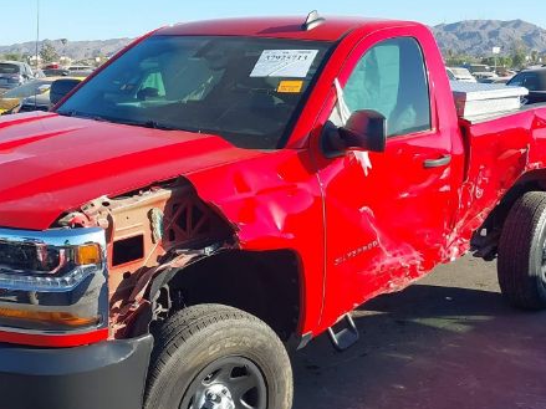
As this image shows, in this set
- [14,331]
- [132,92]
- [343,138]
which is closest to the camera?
[14,331]

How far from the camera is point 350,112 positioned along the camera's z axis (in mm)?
4170

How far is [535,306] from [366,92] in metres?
2.55

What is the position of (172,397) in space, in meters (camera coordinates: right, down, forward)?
(-0.40, 0.76, 3.21)

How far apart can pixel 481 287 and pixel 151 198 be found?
14.1 feet

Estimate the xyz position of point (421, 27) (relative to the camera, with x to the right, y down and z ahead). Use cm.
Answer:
(88, -106, 500)

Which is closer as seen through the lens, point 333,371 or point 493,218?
point 333,371

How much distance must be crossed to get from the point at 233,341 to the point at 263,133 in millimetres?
1049

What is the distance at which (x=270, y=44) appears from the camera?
4445 mm

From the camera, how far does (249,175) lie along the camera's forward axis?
11.4 feet

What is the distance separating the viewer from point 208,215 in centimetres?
341

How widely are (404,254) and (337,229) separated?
0.78 meters

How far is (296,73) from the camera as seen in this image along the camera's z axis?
13.5 ft

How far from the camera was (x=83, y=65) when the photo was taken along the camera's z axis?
60445mm

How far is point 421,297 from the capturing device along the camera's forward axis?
6.49 m

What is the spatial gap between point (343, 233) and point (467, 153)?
1452 millimetres

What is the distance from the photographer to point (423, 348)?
5334mm

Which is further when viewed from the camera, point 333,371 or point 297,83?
point 333,371

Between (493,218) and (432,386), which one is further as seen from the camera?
(493,218)

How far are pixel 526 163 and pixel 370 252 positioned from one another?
6.56 ft

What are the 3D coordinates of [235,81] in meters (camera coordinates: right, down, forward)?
(-0.19, -0.64, 4.26)

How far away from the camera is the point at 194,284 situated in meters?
3.75

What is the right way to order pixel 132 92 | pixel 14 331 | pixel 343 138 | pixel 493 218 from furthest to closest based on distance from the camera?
pixel 493 218 > pixel 132 92 > pixel 343 138 > pixel 14 331
